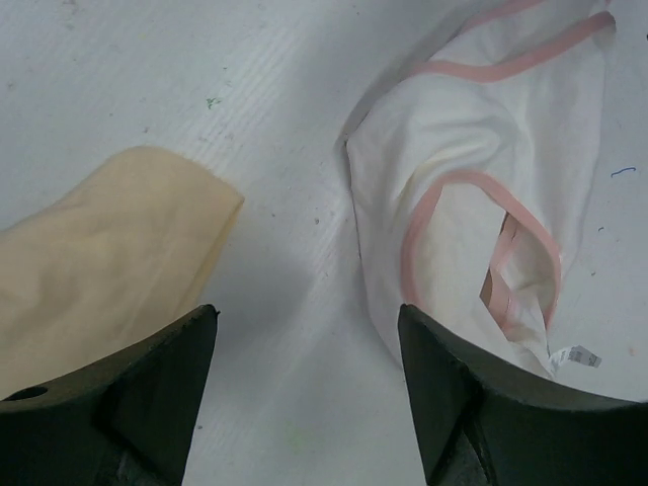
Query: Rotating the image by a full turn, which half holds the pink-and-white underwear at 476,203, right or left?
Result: Right.
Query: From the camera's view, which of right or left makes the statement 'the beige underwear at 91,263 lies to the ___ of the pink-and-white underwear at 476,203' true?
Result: Left.
